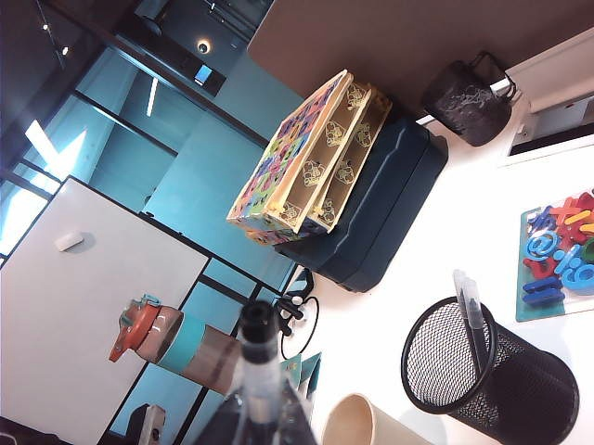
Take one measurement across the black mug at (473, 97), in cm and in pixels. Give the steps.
Actual size: about 11.3 cm
Endpoints: (445, 69), (503, 127)
Size in pixels = sqrt((503 - 445)^2 + (127 - 69)^2) = 82 px
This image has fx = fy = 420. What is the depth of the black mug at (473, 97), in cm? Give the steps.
Depth = focal length * actual size / size in pixels = 420 * 11.3 / 82 = 57.9 cm
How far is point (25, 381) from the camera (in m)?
2.074
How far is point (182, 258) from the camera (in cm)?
248.8
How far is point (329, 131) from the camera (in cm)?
65.6
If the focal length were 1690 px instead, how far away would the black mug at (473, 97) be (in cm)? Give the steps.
Depth = focal length * actual size / size in pixels = 1690 * 11.3 / 82 = 232.9 cm
